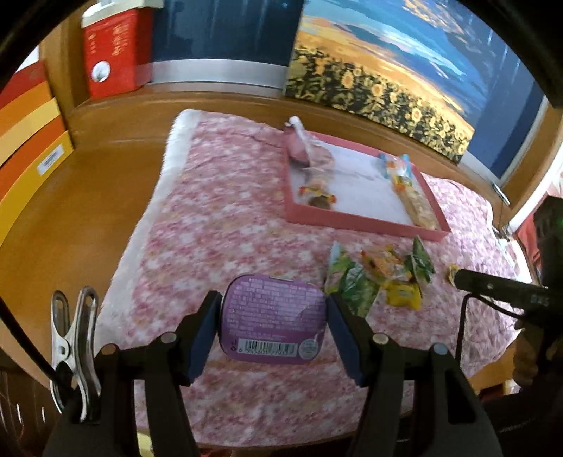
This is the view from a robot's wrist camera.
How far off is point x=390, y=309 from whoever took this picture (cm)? 20.1 cm
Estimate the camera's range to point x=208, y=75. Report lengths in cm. 34.4 cm
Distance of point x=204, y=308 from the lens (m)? 0.096 m
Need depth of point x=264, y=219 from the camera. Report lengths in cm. 23.0 cm
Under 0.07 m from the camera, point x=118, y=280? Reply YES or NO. NO
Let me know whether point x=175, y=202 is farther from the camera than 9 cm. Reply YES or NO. YES
